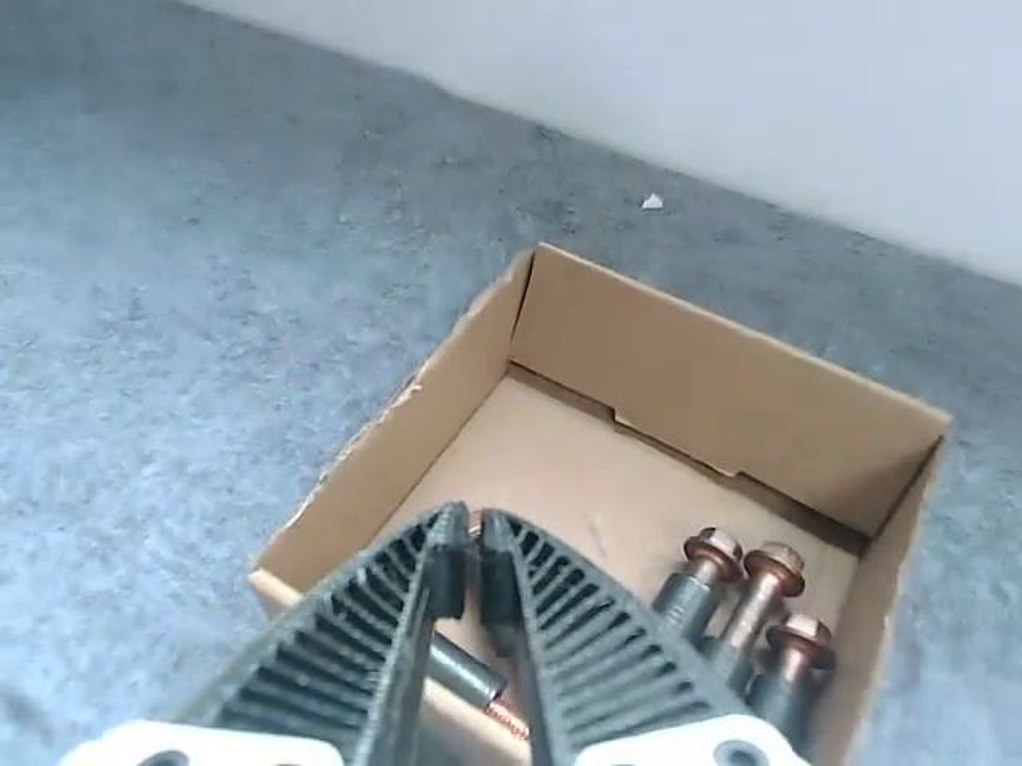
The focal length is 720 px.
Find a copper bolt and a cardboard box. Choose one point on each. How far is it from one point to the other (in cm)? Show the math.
Copper bolt: pixel (775, 567), depth ~ 22.9 cm
Cardboard box: pixel (591, 406), depth ~ 28.4 cm
Difference in the image plane ~ 7.3 cm
Depth difference = 28.4 - 22.9 = 5.5 cm
Total distance = sqrt(difference in the image plane**2 + depth difference**2) = sqrt(7.3**2 + 5.5**2) = 9.1 cm
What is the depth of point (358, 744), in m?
0.076
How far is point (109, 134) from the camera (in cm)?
38.1
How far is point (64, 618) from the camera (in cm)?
22.8
